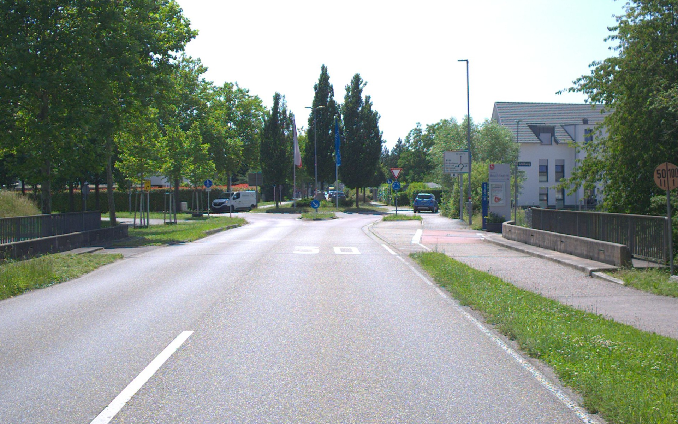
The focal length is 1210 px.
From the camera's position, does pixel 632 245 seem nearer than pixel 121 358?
No

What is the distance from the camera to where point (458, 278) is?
782 inches

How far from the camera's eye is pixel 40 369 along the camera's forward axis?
1004 cm

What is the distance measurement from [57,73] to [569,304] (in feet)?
84.9

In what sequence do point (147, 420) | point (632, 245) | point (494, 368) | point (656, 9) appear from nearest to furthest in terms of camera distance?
point (147, 420), point (494, 368), point (632, 245), point (656, 9)

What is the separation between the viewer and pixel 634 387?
8.67 meters

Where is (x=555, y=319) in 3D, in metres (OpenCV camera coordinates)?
(2.45, 1.25, 13.57)

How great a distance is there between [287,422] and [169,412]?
0.86 meters

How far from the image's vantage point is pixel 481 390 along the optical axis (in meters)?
8.97

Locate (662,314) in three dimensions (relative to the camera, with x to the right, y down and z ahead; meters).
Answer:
(4.39, 1.44, 16.30)

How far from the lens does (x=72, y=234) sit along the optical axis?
30.9m

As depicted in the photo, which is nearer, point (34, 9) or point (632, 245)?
point (632, 245)

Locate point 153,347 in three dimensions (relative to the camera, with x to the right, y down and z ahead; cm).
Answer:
(-171, 129, 1125)

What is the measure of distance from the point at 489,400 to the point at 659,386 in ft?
4.68

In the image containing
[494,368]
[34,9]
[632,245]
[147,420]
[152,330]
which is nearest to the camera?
[147,420]

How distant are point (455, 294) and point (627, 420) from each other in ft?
32.7

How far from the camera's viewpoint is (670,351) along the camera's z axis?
11471 millimetres

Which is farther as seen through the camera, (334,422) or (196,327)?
(196,327)

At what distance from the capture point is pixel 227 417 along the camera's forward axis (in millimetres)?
7946

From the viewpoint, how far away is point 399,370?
1006 centimetres

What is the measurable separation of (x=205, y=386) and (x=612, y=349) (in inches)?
155

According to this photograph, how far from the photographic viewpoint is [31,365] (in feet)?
34.2

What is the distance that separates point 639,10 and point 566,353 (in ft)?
95.5
